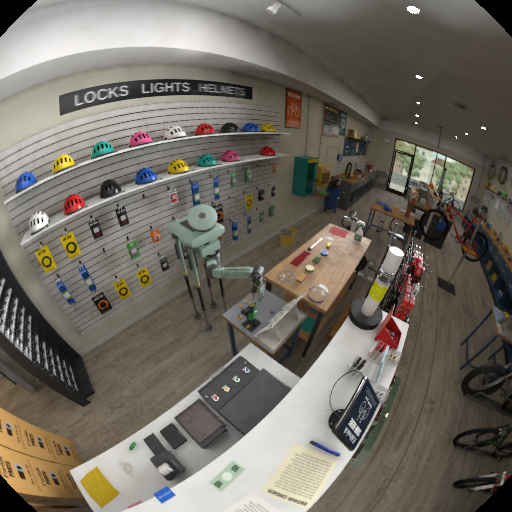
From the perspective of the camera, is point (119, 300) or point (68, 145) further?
point (119, 300)

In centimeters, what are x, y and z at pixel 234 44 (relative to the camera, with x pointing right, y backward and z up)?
(-22.2, -126.2, 217.9)

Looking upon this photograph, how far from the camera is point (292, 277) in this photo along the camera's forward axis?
5.968 ft

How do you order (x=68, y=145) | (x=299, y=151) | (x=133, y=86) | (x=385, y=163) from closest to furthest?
(x=68, y=145), (x=133, y=86), (x=299, y=151), (x=385, y=163)

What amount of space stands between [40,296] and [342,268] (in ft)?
10.47

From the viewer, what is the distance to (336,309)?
2.61 m

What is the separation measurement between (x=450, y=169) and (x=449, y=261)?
50.533 feet

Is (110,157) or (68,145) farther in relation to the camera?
(110,157)

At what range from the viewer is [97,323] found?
1.86 m

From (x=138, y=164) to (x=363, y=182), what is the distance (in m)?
6.81

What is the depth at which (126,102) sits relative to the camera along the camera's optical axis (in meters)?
1.23

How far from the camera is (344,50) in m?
1.59

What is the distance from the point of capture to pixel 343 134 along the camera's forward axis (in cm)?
494.1

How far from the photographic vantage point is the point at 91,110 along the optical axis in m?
1.02

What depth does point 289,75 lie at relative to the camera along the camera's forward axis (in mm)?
1988

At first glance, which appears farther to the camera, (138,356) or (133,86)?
(138,356)

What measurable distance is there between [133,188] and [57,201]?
2.560 feet

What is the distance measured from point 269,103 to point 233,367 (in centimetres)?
339.3

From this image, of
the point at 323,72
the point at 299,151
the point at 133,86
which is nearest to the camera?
the point at 133,86

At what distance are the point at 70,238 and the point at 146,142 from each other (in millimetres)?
1101

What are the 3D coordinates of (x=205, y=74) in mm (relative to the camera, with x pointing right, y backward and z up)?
(-583, -1625, 2094)

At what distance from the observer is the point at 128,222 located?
172.2 cm

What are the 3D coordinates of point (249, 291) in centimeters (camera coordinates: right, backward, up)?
(-9.4, -291.1, -51.5)
